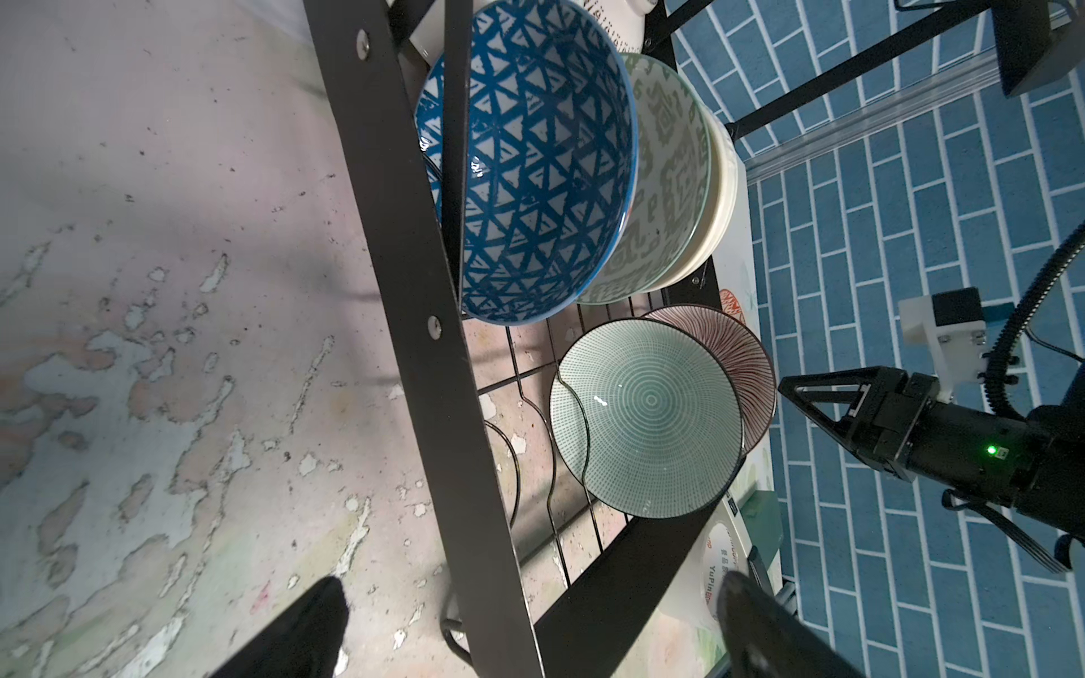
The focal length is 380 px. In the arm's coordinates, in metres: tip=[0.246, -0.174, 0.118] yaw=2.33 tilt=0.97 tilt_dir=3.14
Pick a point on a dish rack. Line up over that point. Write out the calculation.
Dish rack: pixel (582, 637)
Where the gripper would land: (346, 526)
Offset right in the picture ≈ 0.096 m
Offset up in the picture ≈ -0.054 m
Picture right, in the arm's axes = (cos(yaw), sin(yaw)) = (cos(2.33), sin(2.33)) = (-0.688, 0.725)
Picture up, in the arm's axes = (-sin(yaw), cos(yaw)) = (-0.725, -0.688)
Move = offset right × picture right + offset up × picture up = 0.096 × (-0.688, 0.725) + (-0.054) × (-0.725, -0.688) = (-0.027, 0.107) m
Target = tip + move = (0.246, -0.174) + (-0.027, 0.107) = (0.219, -0.067) m
Distance to move = √((-0.027)² + 0.107²) = 0.110 m
Lined up before moving (within 0.02 m)? 0.110 ≥ 0.02, so no
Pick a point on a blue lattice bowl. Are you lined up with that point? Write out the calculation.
Blue lattice bowl: pixel (551, 177)
Where the gripper would land: (346, 526)
Offset right in the picture ≈ 0.060 m
Offset up in the picture ≈ 0.156 m
Picture right, in the arm's axes = (cos(yaw), sin(yaw)) = (cos(2.33), sin(2.33)) = (-0.688, 0.725)
Picture up, in the arm's axes = (-sin(yaw), cos(yaw)) = (-0.725, -0.688)
Move = offset right × picture right + offset up × picture up = 0.060 × (-0.688, 0.725) + 0.156 × (-0.725, -0.688) = (-0.154, -0.064) m
Target = tip + move = (0.246, -0.174) + (-0.154, -0.064) = (0.092, -0.238) m
Distance to move = √((-0.154)² + (-0.064)²) = 0.167 m
Lined up (within 0.02 m)? 0.167 ≥ 0.02, so no
